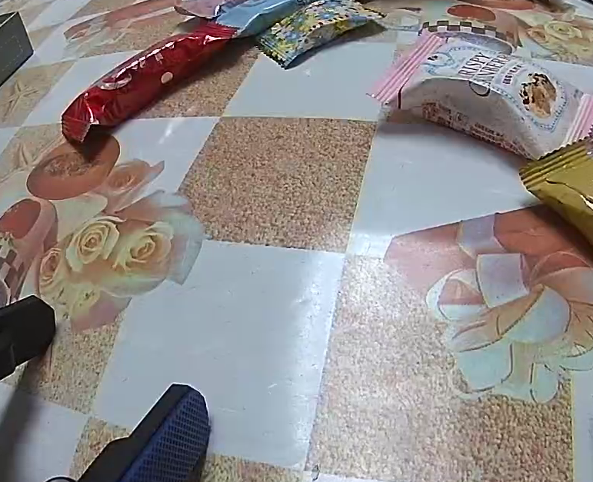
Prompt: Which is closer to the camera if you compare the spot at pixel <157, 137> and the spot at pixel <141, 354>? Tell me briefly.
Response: Looks like the spot at pixel <141, 354>.

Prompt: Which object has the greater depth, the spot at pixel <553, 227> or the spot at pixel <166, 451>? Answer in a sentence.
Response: The spot at pixel <553, 227> is further.

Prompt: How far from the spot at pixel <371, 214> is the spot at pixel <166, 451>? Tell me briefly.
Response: Roughly 9.2 centimeters.

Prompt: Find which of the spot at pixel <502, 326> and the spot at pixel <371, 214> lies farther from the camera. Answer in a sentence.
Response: It's the spot at pixel <371, 214>.

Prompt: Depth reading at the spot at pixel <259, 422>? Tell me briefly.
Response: 11.4 centimeters.

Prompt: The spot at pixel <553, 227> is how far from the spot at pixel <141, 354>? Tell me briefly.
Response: Looks like 13.1 centimeters.

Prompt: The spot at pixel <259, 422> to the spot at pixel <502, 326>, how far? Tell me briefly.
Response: approx 6.9 centimeters

